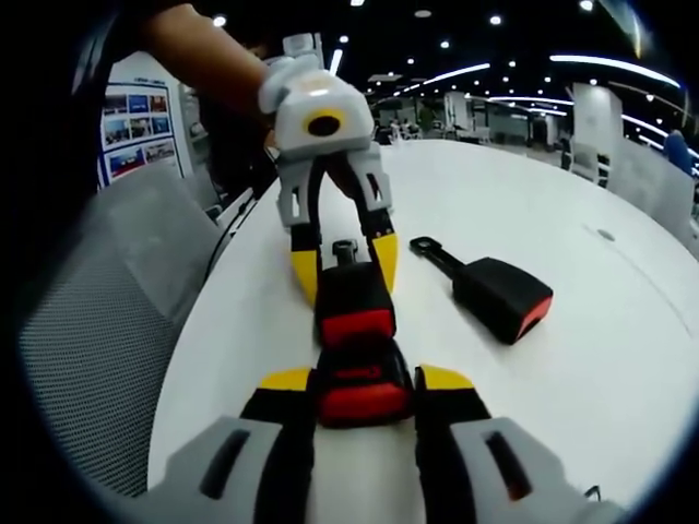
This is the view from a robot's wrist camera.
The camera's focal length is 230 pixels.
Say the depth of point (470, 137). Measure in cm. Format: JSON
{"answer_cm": 439.4}

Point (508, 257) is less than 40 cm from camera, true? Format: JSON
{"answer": true}

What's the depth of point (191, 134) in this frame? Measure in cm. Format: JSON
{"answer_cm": 155.0}

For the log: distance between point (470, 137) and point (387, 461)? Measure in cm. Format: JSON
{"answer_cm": 602.5}

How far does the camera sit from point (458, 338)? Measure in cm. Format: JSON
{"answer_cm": 14.2}

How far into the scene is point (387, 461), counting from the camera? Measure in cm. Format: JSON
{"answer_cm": 8.5}

